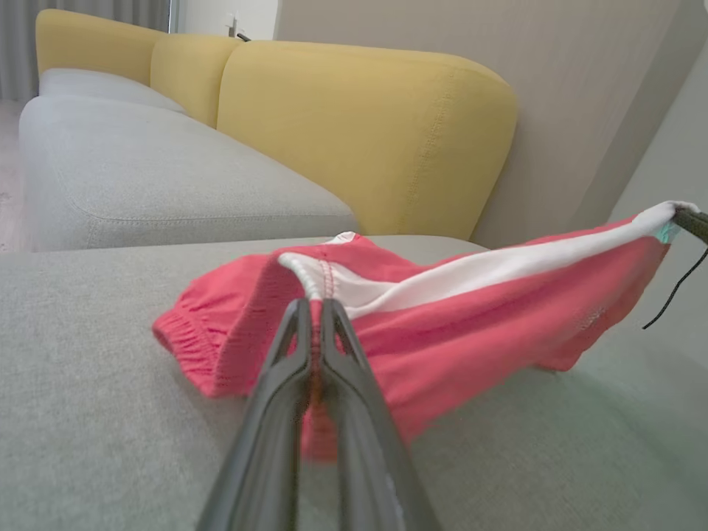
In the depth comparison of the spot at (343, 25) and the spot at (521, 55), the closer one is the spot at (521, 55).
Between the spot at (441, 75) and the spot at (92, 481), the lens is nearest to the spot at (92, 481).
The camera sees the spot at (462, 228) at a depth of ninety-four centimetres.
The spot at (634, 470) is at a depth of twenty-six centimetres.
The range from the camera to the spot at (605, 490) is twenty-three centimetres.
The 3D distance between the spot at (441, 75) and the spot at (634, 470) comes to seventy-one centimetres.
